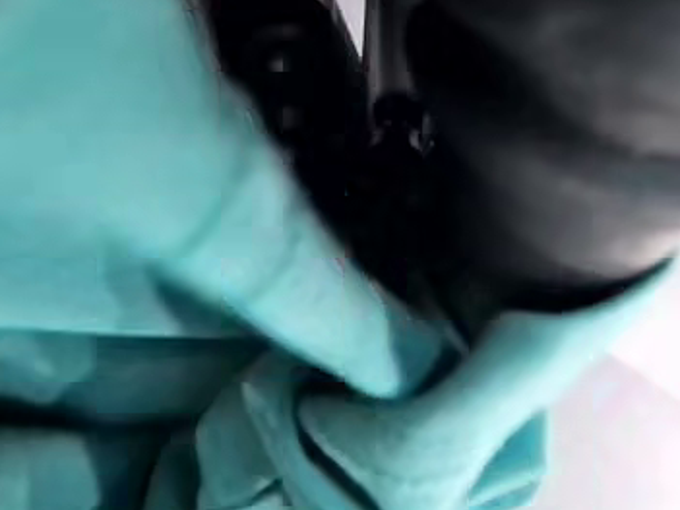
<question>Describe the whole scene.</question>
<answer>A blurry close-up shows folded, soft-looking teal material filling the left and bottom of the view. Dark, blurry shapes take up the top middle and upper right, and a pale surface shows at the lower right.</answer>
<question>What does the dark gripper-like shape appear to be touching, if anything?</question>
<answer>Soft teal material, apparently fabric</answer>
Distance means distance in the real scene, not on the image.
<question>Compute the norm of the vector from the spot at x=642, y=206 to the spot at x=382, y=445. Use a full sentence.</question>
<answer>A straight line from the spot at x=642, y=206 to the spot at x=382, y=445 would be 1.5 inches long.</answer>
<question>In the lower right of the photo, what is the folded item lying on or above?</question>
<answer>It is above a pale, whitish surface.</answer>
<question>What's the length of the vector from the spot at x=425, y=501 to the point at x=18, y=249? Use a full sentence.</question>
<answer>Measured point to point, the spot at x=425, y=501 and the point at x=18, y=249 are 2.1 inches apart.</answer>
